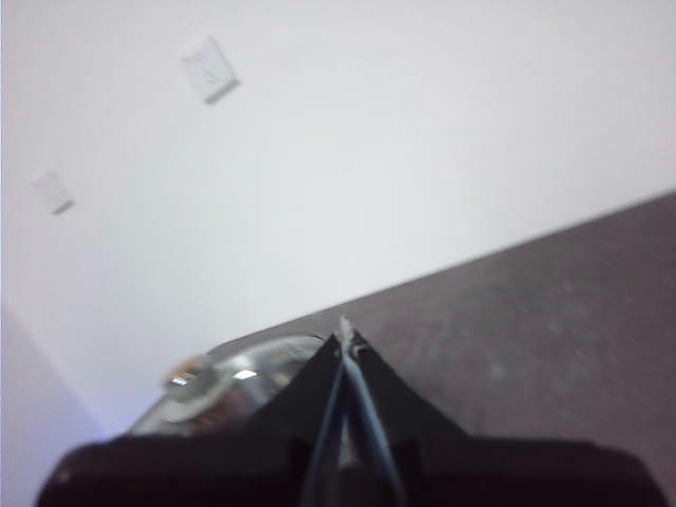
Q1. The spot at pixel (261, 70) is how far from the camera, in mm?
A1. It's 834 mm away.

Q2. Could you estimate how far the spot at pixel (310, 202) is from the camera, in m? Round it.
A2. I'd say 0.91 m.

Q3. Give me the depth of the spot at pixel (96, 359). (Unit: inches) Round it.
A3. Looks like 48 in.

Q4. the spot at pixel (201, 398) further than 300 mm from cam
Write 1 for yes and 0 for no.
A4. 1

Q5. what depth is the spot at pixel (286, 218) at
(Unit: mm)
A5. I'd say 931 mm.

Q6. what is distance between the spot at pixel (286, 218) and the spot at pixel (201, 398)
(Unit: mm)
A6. That's roughly 541 mm.

